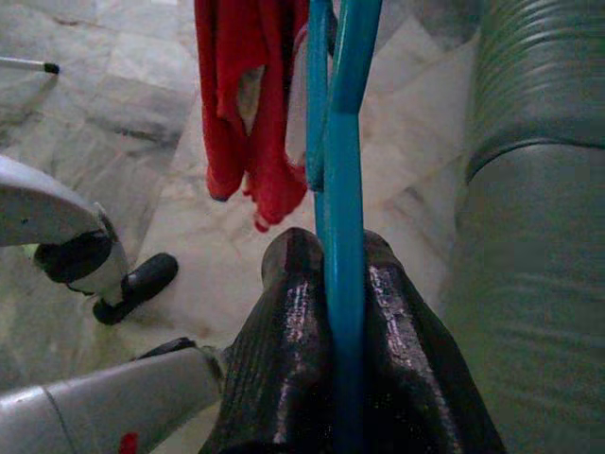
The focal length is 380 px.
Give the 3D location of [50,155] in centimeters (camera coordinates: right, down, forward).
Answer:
(-58.1, -17.1, 86.9)

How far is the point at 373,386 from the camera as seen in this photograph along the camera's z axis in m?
0.061

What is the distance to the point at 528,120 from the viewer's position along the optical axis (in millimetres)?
407

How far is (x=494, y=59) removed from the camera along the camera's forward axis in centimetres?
49.9

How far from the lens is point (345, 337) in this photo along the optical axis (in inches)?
2.54

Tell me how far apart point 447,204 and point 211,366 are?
57.2 centimetres

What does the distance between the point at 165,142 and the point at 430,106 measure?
1.975 ft

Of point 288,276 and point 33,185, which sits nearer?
point 288,276

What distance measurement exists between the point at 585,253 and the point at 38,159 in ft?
3.365

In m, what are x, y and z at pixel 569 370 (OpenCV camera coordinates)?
(0.210, 0.110, 0.301)

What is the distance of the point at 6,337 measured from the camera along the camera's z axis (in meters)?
0.748

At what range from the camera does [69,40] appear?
96.2 cm

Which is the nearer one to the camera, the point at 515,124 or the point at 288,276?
the point at 288,276

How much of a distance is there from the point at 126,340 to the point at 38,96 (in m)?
0.650

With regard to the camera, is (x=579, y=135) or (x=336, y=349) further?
(x=579, y=135)

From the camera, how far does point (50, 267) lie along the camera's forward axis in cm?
43.4

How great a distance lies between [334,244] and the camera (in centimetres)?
6.9

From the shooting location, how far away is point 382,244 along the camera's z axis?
0.077 m

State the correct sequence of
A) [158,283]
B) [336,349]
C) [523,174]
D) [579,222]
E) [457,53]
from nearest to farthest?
[336,349], [579,222], [523,174], [158,283], [457,53]

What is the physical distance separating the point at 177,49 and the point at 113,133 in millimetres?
264

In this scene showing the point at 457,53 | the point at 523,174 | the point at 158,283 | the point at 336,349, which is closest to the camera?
the point at 336,349

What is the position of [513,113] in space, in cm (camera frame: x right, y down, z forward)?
(23.7, -13.2, 42.5)

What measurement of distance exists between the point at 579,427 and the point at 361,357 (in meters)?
0.327
